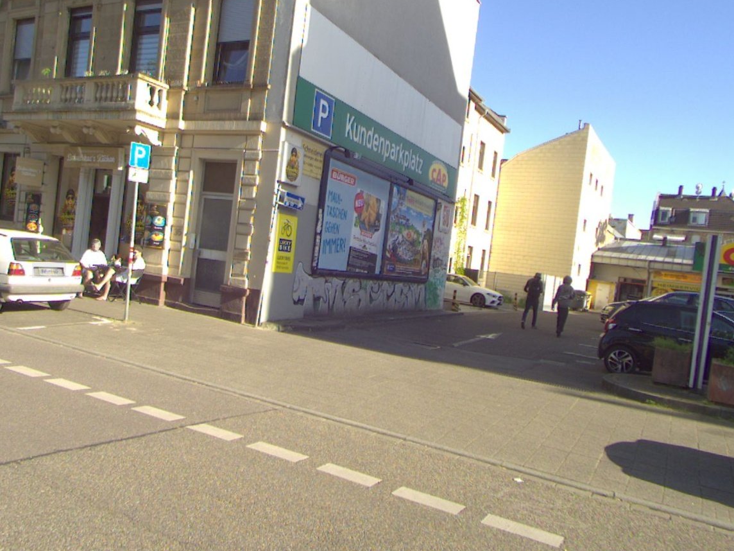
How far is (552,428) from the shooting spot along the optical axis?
25.9 ft

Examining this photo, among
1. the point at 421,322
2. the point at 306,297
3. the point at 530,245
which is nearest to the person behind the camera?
the point at 306,297

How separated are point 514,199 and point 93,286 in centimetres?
3747

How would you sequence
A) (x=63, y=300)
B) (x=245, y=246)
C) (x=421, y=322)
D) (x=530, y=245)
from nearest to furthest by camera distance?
(x=63, y=300) < (x=245, y=246) < (x=421, y=322) < (x=530, y=245)

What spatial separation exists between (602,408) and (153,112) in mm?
10744

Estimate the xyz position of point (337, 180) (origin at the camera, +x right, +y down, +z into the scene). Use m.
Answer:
(-0.74, -2.20, 15.30)

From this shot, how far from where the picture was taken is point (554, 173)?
1794 inches

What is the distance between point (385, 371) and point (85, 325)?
17.4ft

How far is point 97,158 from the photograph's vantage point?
14.9 meters

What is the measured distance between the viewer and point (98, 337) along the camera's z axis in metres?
9.80

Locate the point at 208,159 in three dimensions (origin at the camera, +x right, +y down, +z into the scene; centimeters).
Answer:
(-354, -249, 1393)

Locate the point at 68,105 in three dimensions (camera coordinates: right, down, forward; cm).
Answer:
(-704, -386, 1439)

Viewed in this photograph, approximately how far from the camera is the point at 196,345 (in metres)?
10.2

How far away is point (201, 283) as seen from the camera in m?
14.1

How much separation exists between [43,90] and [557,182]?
37.1 metres

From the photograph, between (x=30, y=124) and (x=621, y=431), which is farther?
(x=30, y=124)

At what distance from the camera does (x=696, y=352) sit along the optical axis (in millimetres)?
10588

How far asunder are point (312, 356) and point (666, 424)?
517 centimetres

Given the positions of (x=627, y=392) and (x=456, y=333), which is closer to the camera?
(x=627, y=392)

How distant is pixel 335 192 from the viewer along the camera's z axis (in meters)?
15.3

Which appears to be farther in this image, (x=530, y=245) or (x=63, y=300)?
(x=530, y=245)

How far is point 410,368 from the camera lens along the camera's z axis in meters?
10.7

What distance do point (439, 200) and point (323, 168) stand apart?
801cm
